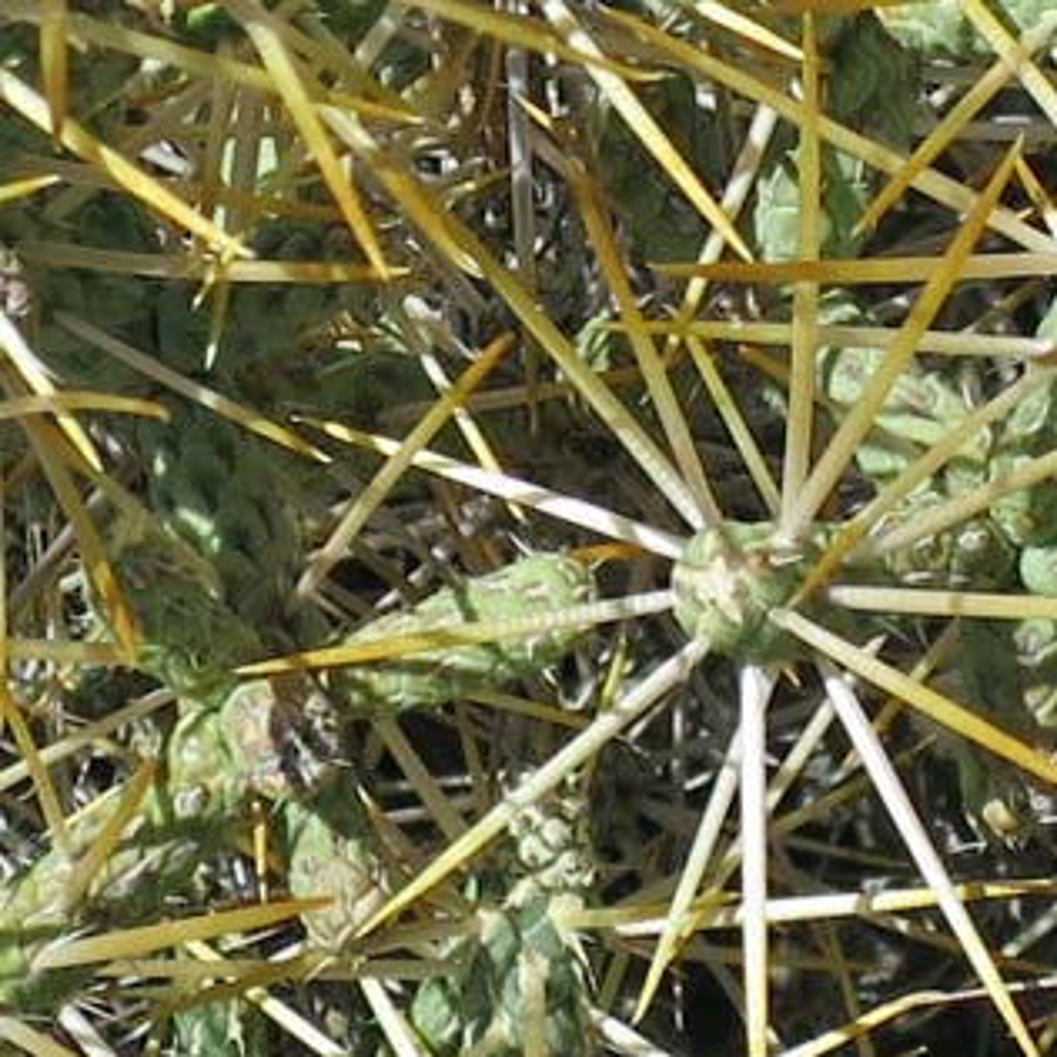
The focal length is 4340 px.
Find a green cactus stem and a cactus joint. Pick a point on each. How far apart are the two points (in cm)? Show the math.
Green cactus stem: pixel (466, 660), depth: about 36.8 cm
Cactus joint: pixel (737, 590), depth: about 35.1 cm
Offset in the image plane: about 2.4 cm
Depth offset = 36.8 - 35.1 = 1.7 cm
Total distance = sqrt(offset in the image plane^2 + depth offset^2) = sqrt(2.4^2 + 1.7^2) = 2.9 cm
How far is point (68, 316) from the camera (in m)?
0.363
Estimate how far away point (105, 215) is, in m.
0.368
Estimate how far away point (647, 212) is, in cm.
39.7
